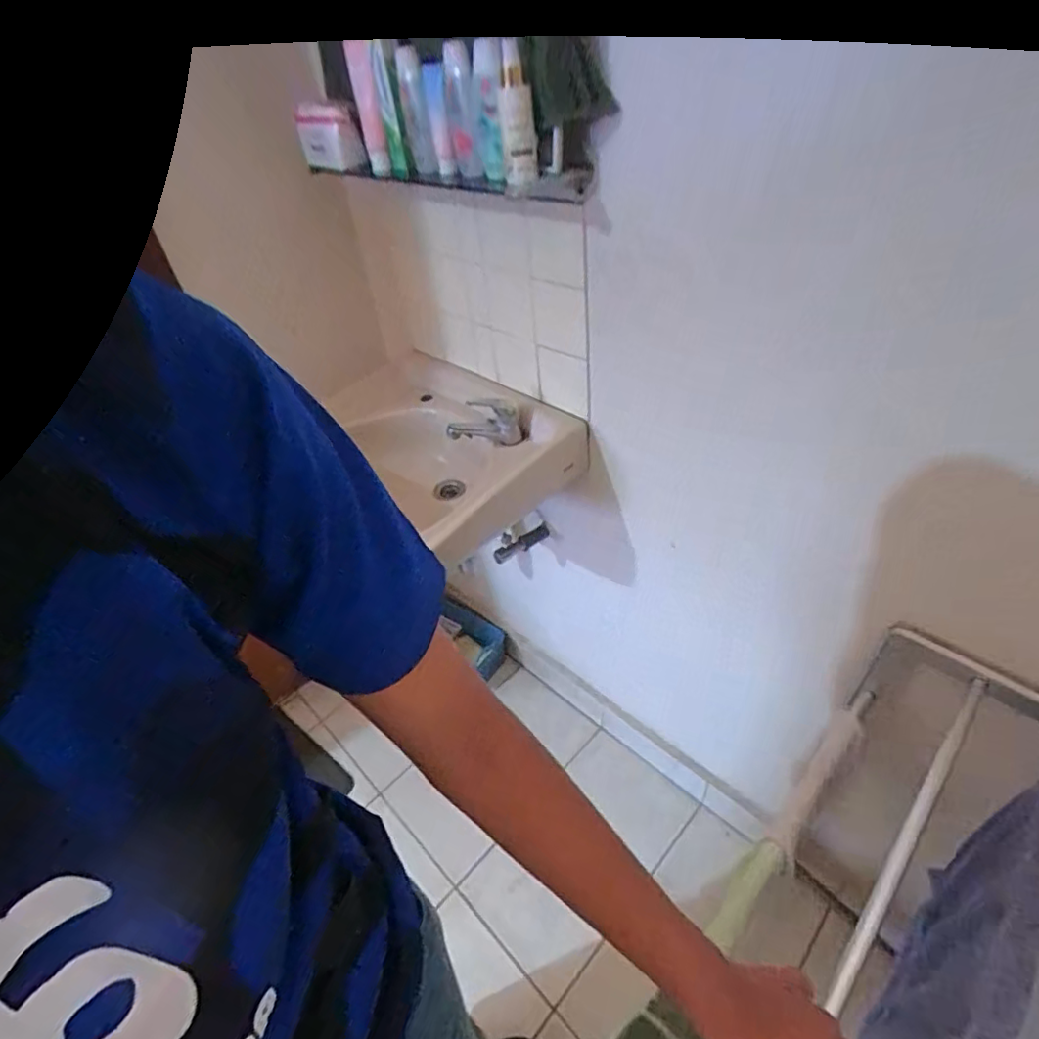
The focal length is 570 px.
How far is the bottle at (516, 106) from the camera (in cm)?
64.2
